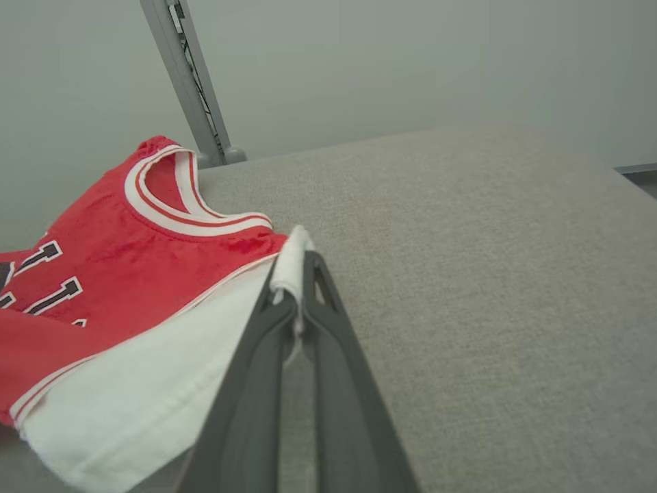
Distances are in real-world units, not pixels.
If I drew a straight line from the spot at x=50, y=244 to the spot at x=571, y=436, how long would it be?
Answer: 32.5 centimetres
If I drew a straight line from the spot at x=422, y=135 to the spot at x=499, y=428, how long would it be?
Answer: 29.2 centimetres
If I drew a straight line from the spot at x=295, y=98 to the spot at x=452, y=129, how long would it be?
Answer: 31.6 centimetres
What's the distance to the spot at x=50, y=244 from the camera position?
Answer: 21.8 centimetres
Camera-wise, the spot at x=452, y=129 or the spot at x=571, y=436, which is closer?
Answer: the spot at x=571, y=436
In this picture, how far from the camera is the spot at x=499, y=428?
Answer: 15.9 centimetres
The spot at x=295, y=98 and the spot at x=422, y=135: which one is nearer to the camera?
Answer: the spot at x=422, y=135
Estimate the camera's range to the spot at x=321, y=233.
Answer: 25.5 centimetres
